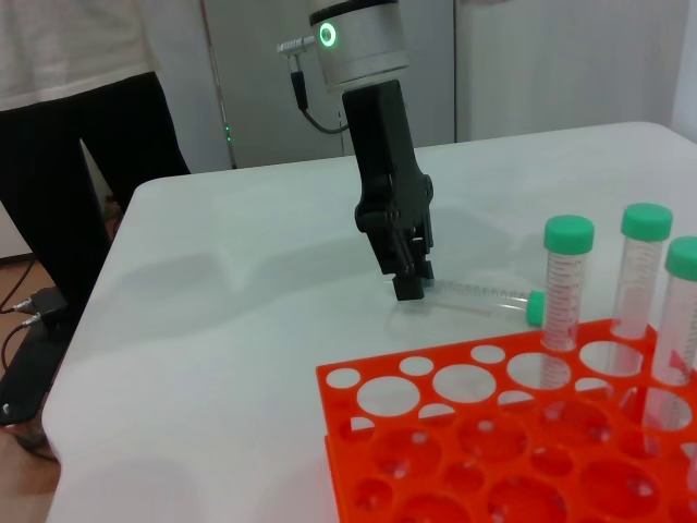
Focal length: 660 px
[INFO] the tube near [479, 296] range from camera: 48.4 centimeters
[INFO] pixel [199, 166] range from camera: 173.2 centimeters
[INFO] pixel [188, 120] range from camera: 165.4 centimeters
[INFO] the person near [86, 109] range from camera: 115.0 centimeters
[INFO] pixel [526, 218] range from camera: 59.0 centimeters
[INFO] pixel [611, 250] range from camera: 53.4 centimeters
